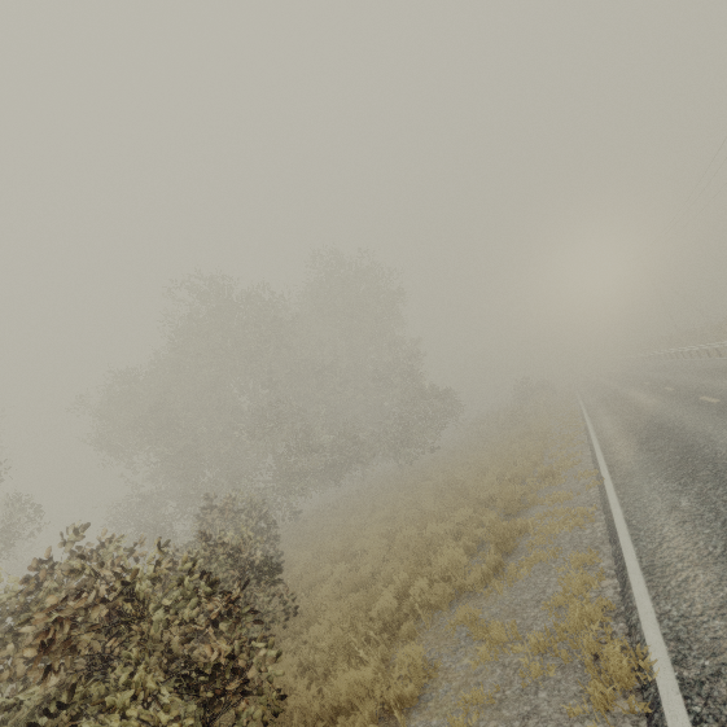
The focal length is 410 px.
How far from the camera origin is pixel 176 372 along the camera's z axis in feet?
91.8

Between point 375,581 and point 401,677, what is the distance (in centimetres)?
448

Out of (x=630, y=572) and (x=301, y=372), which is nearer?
(x=630, y=572)

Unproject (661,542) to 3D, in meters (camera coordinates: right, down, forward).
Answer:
(4.35, 2.62, 5.90)

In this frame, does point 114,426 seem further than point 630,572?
Yes

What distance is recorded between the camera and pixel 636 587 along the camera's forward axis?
203 inches

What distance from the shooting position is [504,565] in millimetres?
7924

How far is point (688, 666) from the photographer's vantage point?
12.0 feet

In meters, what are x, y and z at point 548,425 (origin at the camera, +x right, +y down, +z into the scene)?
(11.58, 3.93, 25.50)

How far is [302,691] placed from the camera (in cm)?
555

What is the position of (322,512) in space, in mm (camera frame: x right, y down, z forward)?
(-2550, 9275, 25758)

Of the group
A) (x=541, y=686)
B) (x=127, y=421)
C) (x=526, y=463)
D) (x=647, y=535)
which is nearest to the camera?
(x=541, y=686)

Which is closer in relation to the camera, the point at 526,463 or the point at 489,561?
the point at 489,561

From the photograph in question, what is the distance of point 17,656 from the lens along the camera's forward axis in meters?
4.19

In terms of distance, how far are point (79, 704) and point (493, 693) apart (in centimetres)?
447

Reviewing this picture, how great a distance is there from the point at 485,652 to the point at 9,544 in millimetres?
20184

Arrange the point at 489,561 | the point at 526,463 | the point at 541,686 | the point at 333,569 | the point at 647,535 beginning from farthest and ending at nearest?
the point at 526,463
the point at 333,569
the point at 489,561
the point at 647,535
the point at 541,686

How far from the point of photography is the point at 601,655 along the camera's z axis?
14.3ft

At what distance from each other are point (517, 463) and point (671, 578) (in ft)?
36.4

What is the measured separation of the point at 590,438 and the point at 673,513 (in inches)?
386

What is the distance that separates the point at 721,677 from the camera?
11.1 ft
